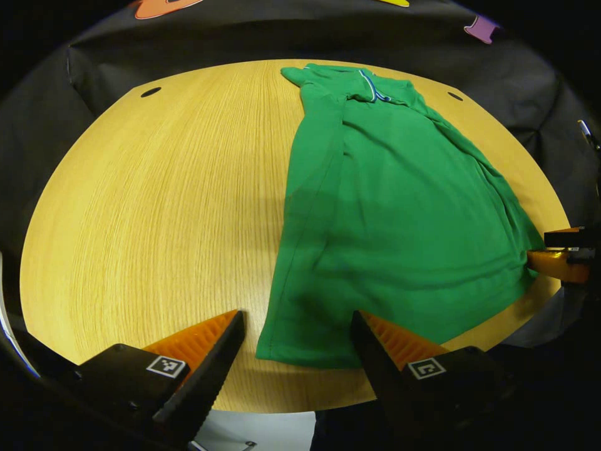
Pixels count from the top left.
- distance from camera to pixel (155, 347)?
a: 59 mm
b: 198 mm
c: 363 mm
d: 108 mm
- a
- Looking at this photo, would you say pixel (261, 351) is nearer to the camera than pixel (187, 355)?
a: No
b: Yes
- a
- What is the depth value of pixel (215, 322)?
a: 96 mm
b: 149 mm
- a
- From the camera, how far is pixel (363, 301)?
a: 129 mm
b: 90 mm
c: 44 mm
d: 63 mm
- a
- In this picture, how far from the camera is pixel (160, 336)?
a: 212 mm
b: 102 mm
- b
